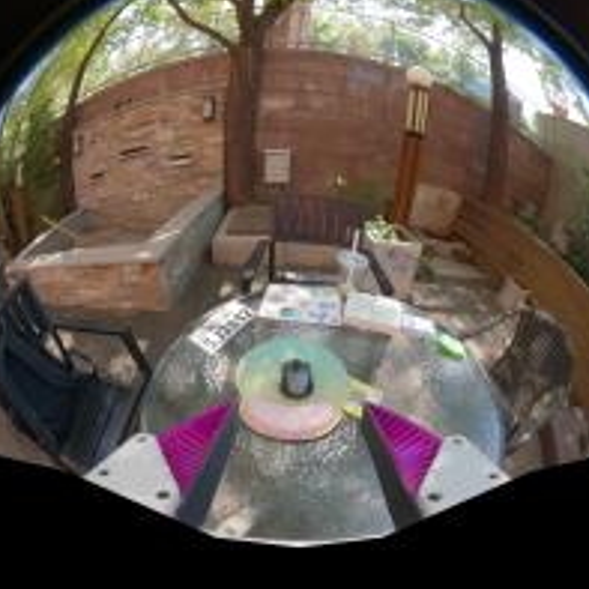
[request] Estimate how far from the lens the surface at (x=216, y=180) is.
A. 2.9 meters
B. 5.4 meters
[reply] A
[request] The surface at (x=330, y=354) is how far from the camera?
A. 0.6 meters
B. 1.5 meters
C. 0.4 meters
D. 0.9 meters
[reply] A
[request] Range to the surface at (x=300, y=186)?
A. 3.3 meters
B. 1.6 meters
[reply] A
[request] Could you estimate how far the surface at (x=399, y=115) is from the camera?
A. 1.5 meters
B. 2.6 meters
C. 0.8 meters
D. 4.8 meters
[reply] B
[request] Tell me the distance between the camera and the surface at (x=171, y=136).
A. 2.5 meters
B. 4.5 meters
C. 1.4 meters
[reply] A
